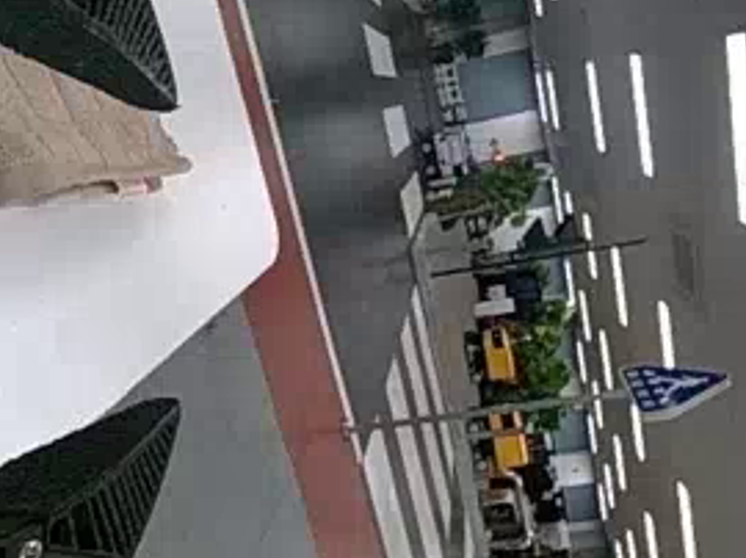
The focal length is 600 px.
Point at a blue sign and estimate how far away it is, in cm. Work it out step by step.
Location: (670, 390)
Opposite edges: (631, 393), (716, 393)
Size in the image = 716 - 631 = 85 px
Actual size ~ 39.3 cm
Depth = focal length * actual size / size in the image = 600 * 39.3 / 85 = 277.4 cm
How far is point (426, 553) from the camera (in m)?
4.798
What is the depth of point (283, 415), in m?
2.662
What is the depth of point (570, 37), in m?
9.499
